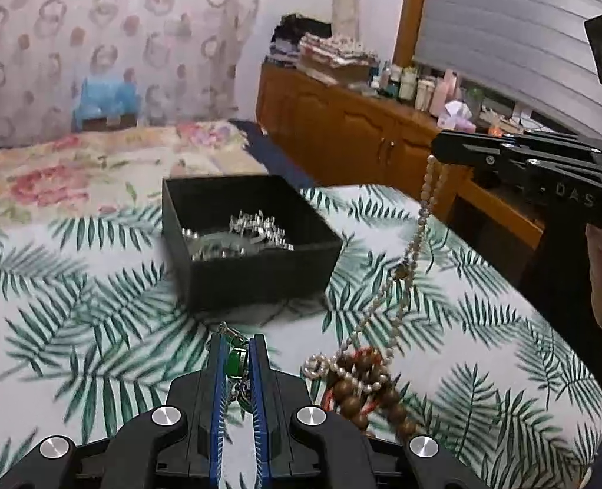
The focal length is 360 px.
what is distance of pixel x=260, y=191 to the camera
about 37.8 centimeters
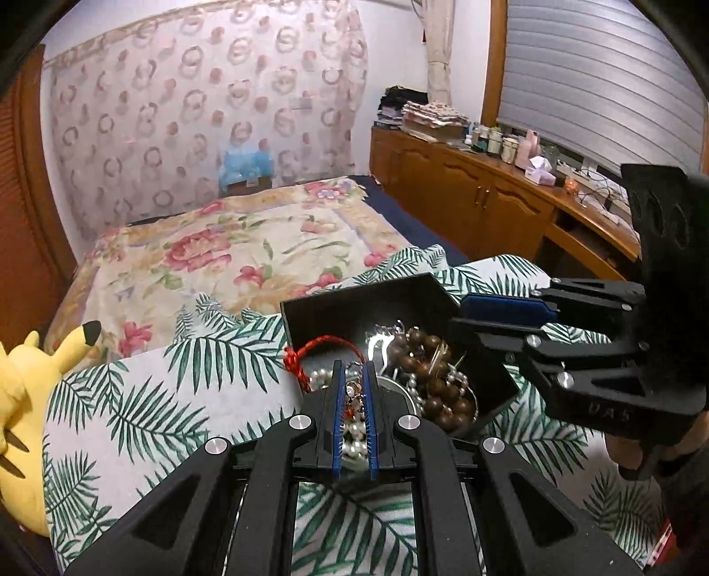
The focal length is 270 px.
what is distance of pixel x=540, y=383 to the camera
about 8.6 centimeters
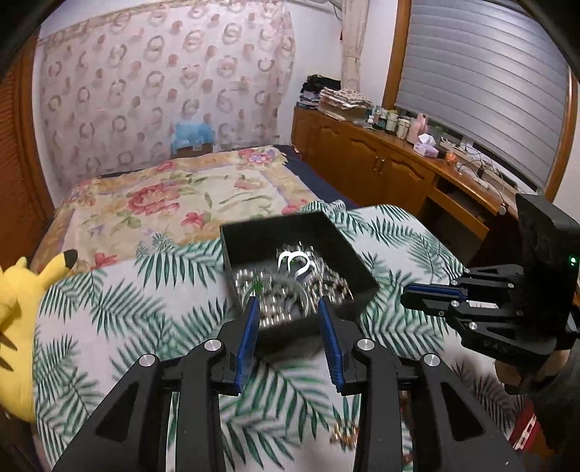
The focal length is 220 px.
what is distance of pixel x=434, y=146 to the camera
about 115.0 centimeters
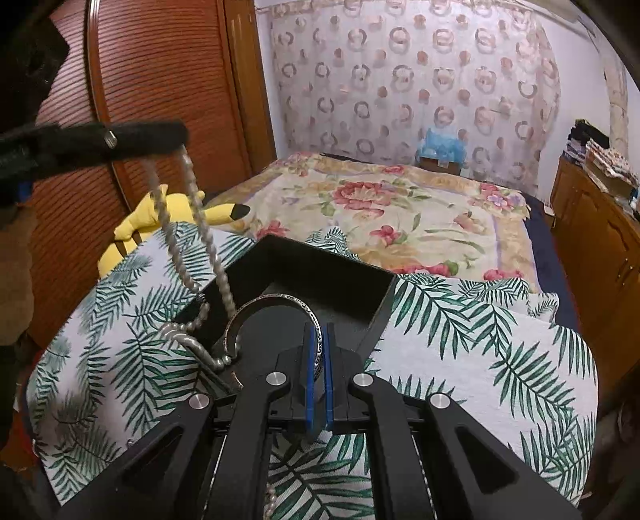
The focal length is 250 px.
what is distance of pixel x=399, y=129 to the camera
about 159.4 centimeters
